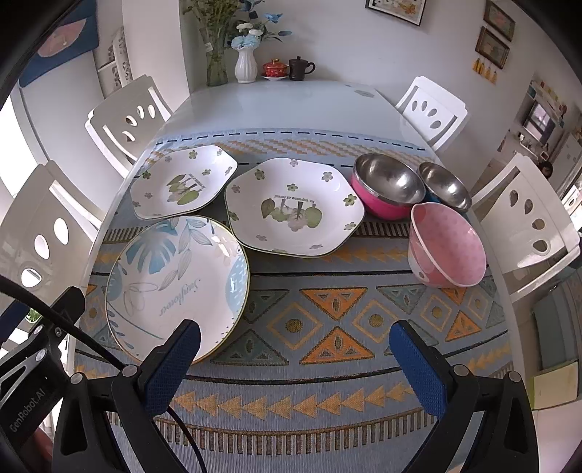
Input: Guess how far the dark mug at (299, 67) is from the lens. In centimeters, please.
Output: 63.7 cm
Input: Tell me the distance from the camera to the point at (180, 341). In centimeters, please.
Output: 8.2 cm
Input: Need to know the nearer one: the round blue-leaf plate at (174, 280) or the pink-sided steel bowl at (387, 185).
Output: The round blue-leaf plate
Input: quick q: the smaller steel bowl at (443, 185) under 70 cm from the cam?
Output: Yep
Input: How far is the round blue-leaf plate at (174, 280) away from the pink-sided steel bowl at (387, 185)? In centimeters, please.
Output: 32.3 cm
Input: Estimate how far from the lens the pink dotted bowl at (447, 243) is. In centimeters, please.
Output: 27.5 cm
